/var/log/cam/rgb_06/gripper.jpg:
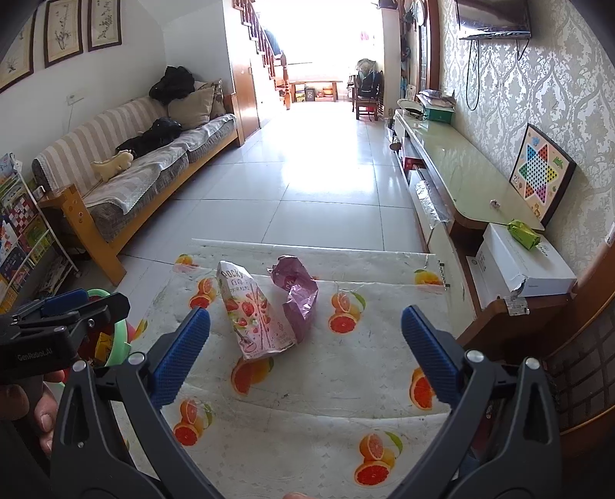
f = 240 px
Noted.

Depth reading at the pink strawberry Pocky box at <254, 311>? About 31.3 cm from the camera.
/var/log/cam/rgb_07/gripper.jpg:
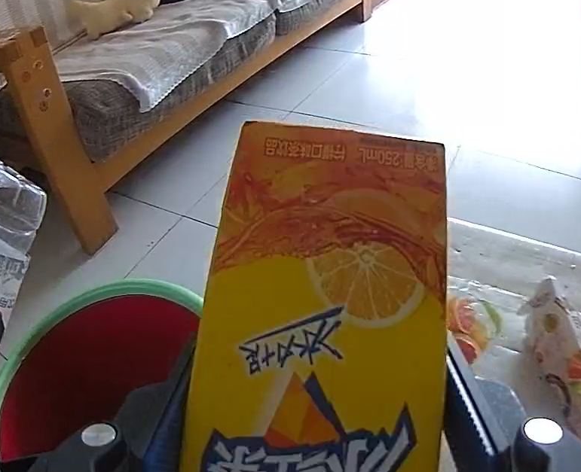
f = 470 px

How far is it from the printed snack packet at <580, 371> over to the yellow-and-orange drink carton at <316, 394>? About 27.0 cm apart.
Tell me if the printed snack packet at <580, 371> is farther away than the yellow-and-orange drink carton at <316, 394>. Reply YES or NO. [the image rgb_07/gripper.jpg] YES
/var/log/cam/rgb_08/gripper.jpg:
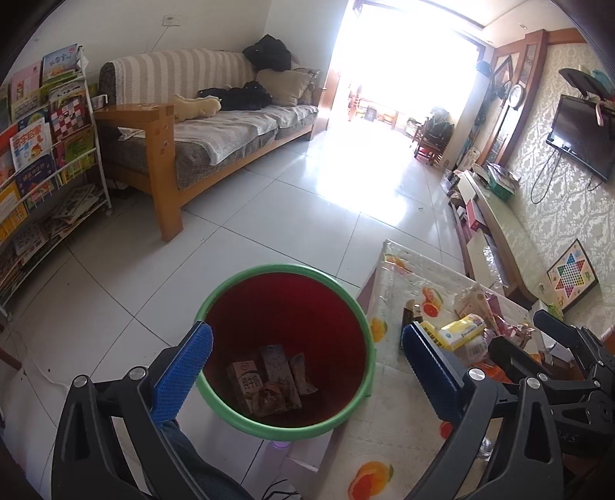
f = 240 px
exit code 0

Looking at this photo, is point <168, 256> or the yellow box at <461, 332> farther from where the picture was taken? point <168, 256>
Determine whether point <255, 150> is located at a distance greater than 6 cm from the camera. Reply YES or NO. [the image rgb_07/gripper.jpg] YES
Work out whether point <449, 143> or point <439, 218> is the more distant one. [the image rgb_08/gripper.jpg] Point <449, 143> is further away.
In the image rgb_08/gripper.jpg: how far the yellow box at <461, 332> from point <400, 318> It comes to 11.1 cm.
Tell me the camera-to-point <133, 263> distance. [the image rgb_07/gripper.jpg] Close to 110.0 cm.
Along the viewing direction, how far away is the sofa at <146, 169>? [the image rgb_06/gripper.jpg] The sofa at <146, 169> sits about 111.3 cm away.
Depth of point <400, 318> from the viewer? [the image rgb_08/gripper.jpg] Close to 37.5 cm.
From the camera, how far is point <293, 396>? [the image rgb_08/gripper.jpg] Maybe 40.2 cm.
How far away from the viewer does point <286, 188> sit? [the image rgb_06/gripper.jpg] That's 152.4 cm.
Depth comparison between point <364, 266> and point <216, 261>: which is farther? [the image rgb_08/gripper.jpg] Point <364, 266> is the more distant one.
